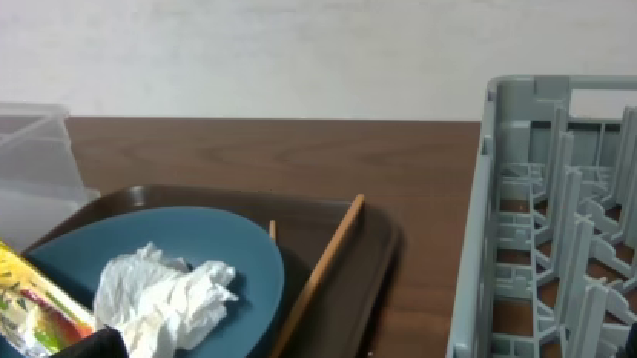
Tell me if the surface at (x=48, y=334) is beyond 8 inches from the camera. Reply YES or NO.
YES

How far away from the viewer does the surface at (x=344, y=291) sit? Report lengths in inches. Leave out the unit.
14

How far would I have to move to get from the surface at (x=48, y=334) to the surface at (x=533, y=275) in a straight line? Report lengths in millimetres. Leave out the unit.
308

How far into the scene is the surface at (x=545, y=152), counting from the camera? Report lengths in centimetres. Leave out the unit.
44

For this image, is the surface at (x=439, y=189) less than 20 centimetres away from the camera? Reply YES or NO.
NO

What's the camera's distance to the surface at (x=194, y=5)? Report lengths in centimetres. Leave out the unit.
63

